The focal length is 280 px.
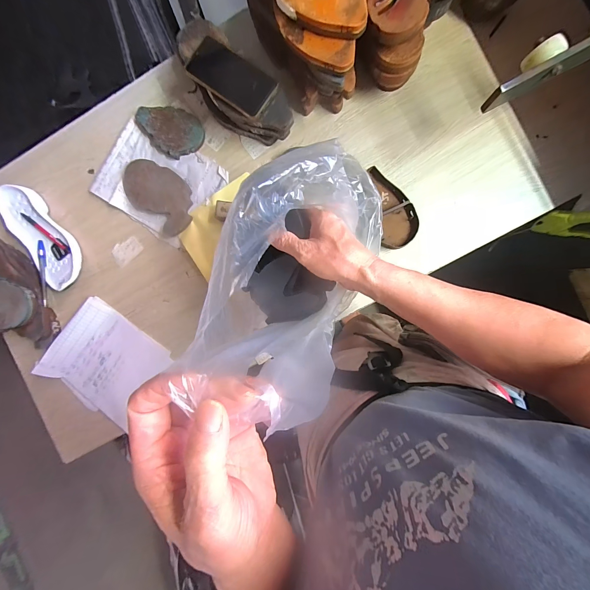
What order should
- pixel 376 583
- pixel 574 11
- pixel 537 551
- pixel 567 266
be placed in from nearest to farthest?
pixel 537 551, pixel 376 583, pixel 574 11, pixel 567 266

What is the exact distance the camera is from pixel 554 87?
1.700 ft

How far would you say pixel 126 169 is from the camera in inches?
23.87

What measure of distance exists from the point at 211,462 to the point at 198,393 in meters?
0.036

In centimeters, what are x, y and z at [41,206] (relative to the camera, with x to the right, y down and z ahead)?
(-57.7, -20.3, 63.6)

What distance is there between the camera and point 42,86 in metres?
0.703

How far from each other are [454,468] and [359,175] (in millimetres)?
338

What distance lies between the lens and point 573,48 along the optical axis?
36.0cm

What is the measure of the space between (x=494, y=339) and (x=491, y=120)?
1.663 feet

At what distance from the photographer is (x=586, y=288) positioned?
0.863 meters

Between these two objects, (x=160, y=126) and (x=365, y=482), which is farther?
(x=160, y=126)

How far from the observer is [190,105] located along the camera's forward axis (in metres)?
0.603

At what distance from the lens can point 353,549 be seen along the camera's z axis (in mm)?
202

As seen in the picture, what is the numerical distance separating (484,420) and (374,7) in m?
0.589

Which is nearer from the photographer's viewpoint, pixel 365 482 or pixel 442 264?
pixel 365 482

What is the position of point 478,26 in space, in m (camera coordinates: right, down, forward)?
(0.363, -0.531, 0.552)

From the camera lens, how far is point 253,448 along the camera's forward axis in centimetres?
20.5

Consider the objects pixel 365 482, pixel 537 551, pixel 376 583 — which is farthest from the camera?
pixel 365 482

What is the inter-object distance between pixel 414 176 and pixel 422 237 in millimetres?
124

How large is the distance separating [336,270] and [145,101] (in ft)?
2.072

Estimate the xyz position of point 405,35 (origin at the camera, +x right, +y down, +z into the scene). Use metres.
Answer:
(0.175, -0.411, 0.441)

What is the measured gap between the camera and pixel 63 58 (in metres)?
0.721

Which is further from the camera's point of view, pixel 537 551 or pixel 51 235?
pixel 51 235
